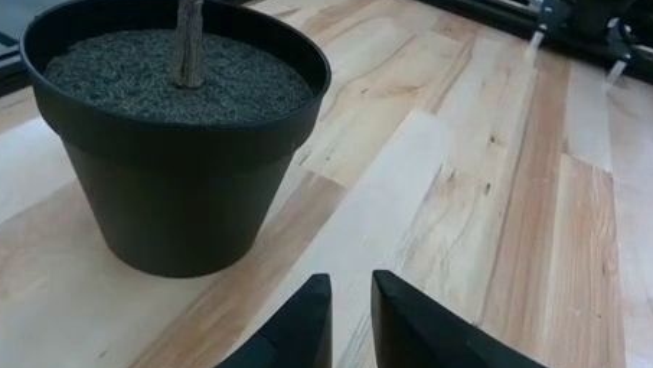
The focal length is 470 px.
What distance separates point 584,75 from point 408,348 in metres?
0.635

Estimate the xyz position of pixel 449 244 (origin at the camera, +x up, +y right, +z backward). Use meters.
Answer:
(-0.038, 0.076, -0.293)

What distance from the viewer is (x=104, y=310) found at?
202 millimetres

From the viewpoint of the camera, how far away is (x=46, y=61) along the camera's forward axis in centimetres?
19.0

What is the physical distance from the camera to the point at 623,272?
311 millimetres

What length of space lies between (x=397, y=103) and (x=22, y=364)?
1.129 ft

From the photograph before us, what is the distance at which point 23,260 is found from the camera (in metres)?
0.212

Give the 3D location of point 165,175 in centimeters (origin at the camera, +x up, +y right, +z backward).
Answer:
(0.3, -5.8, -16.4)

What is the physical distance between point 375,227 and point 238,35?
13.6cm

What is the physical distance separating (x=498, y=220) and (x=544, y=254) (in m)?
0.036

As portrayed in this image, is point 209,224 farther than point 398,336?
Yes

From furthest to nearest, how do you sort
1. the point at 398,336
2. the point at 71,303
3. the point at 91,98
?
1. the point at 71,303
2. the point at 91,98
3. the point at 398,336

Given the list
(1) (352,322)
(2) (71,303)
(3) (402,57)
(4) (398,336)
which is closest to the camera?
(4) (398,336)

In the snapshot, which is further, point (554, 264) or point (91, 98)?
point (554, 264)

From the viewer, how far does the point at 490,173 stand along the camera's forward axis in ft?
1.212

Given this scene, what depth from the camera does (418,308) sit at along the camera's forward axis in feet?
0.274

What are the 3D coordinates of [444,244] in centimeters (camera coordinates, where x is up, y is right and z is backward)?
(-3.8, 7.3, -29.1)

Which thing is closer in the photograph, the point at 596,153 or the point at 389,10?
the point at 596,153

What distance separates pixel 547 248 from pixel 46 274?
0.294 metres

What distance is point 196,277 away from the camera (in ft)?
0.749

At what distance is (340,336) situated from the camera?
0.221 m

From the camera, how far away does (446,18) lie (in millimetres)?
668

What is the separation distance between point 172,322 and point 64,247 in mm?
70
